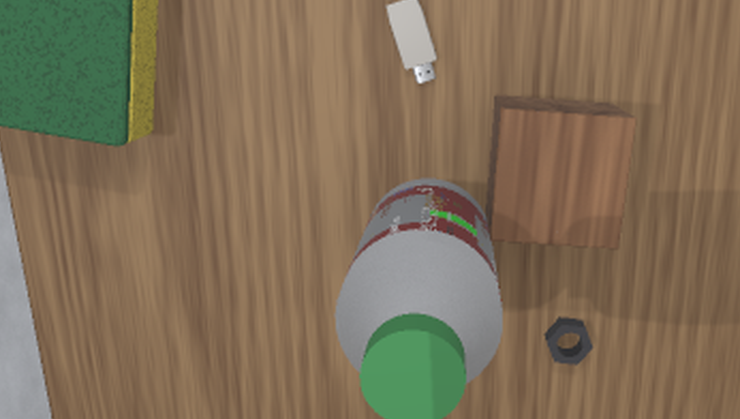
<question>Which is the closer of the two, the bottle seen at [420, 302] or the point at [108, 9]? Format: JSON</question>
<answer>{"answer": "bottle seen at [420, 302]"}</answer>
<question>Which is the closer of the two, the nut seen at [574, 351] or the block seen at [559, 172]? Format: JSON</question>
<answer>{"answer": "block"}</answer>
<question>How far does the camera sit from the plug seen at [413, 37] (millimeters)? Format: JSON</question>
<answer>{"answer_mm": 337}</answer>
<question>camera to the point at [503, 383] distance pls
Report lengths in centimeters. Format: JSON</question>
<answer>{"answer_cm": 37}</answer>
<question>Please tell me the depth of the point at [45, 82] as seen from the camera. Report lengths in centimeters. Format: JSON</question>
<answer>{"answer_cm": 33}</answer>
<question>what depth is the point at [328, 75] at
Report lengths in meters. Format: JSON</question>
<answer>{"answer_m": 0.35}</answer>
